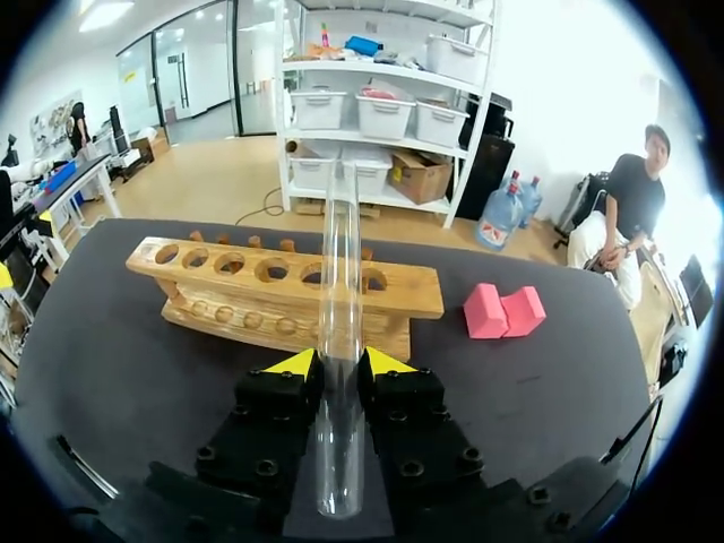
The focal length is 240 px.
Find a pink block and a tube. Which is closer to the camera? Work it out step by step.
Pink block: at (487, 317), depth ≈ 18.6 cm
Tube: at (341, 417), depth ≈ 8.7 cm
Comparison: 8.7 < 18.6
Closer to the camera: tube
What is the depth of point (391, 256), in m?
0.279
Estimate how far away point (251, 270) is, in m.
0.140
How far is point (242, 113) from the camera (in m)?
2.694
